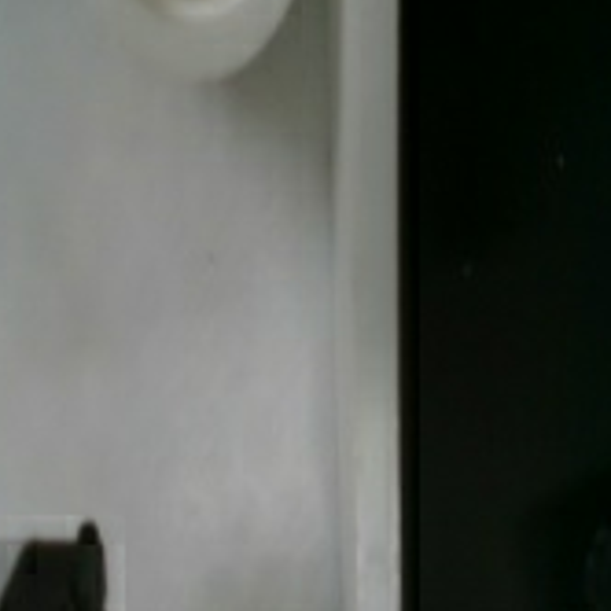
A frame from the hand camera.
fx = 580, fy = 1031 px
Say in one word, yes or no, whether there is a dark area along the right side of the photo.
Yes
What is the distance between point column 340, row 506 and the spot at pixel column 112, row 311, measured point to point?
Approximately 4.9 centimetres.
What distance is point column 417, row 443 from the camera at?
It's about 11.7 centimetres away.
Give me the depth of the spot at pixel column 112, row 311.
Approximately 10.7 centimetres.
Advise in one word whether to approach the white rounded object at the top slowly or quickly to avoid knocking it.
Slowly
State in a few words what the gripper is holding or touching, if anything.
Nothing visible
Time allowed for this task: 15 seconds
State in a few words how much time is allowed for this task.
15 seconds
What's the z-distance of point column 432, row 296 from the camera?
About 11.1 centimetres from the camera.
